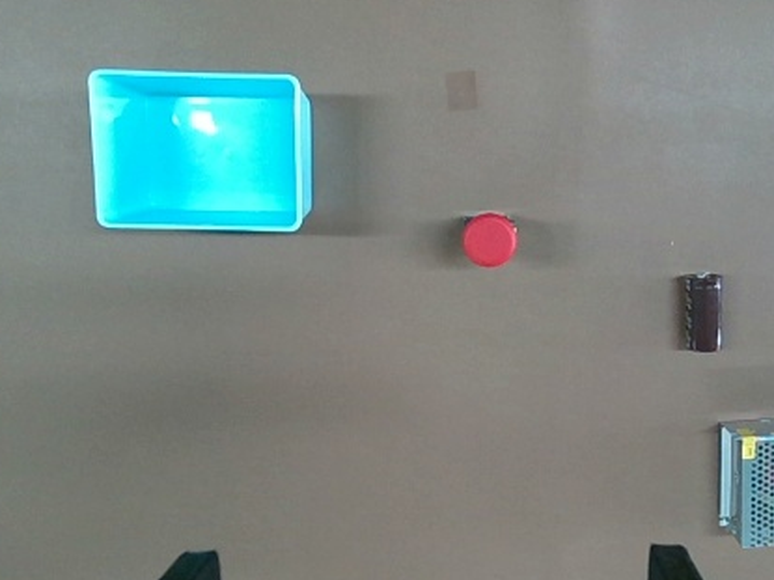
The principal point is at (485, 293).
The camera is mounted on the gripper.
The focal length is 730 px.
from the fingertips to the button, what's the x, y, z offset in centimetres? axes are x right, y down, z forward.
(1.5, -10.2, 35.8)
